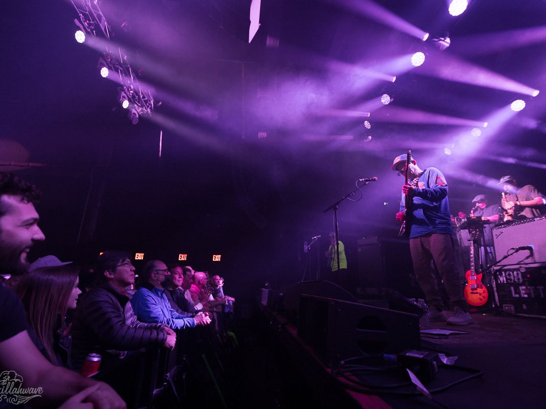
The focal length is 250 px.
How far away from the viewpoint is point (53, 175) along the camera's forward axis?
28.1 ft

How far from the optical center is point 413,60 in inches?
178

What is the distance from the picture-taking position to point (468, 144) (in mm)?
6959

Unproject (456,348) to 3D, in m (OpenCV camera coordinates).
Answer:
(1.08, 0.85, 1.42)

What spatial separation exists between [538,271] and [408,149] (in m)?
4.55

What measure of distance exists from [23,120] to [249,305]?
375 inches

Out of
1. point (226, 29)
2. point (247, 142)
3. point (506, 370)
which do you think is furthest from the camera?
point (247, 142)

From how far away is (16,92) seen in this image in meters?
6.50

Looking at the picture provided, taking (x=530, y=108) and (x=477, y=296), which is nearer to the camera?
(x=477, y=296)

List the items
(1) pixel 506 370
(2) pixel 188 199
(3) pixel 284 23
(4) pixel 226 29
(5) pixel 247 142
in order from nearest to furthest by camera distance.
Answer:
(1) pixel 506 370, (3) pixel 284 23, (4) pixel 226 29, (5) pixel 247 142, (2) pixel 188 199

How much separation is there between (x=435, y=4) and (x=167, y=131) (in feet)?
26.0

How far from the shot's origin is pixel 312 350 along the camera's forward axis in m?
1.35

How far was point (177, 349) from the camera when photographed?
2.90 m

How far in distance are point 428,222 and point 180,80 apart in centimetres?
697

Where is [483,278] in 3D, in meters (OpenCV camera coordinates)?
(4.28, 1.50, 4.88)

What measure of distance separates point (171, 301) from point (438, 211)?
4.29 m

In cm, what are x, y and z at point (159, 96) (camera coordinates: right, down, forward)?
(-333, -319, 745)

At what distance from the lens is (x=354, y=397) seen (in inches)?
30.7

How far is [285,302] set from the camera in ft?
9.10

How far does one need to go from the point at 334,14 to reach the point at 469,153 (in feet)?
20.0

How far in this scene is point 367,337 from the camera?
117 cm

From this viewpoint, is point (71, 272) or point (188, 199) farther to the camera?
point (188, 199)

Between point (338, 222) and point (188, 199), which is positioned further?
point (188, 199)
